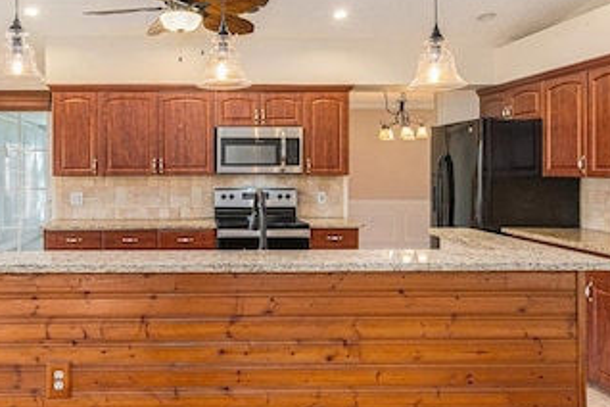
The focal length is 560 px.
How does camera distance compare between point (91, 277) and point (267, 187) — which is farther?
point (267, 187)

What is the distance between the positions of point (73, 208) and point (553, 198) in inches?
166

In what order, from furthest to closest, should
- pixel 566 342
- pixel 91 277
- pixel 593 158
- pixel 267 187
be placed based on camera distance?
1. pixel 267 187
2. pixel 593 158
3. pixel 566 342
4. pixel 91 277

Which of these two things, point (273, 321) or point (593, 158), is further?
point (593, 158)

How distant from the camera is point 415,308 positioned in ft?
7.59

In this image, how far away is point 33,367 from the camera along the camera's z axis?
6.72ft

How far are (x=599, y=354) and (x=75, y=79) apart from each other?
4509mm

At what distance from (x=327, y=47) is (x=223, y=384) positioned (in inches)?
153

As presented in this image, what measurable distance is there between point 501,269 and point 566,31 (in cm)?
308

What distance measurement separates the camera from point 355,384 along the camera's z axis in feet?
7.54

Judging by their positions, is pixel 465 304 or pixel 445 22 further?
pixel 445 22

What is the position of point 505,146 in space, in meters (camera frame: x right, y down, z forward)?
(1.58, -0.48, 4.96)

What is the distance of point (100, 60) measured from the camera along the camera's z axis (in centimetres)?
492

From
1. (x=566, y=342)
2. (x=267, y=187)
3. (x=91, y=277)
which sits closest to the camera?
(x=91, y=277)

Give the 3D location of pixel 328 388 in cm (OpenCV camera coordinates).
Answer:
(7, 71, 228)

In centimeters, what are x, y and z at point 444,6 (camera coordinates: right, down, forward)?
(109, -162, 478)

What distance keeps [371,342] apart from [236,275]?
1.90 ft

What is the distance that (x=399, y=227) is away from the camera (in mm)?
8697

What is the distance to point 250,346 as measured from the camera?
2202 millimetres

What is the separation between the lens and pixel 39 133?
5.36 meters

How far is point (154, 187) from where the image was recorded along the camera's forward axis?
5.34m

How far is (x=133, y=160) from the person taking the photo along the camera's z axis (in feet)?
16.4

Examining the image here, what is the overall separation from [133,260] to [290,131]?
334 centimetres
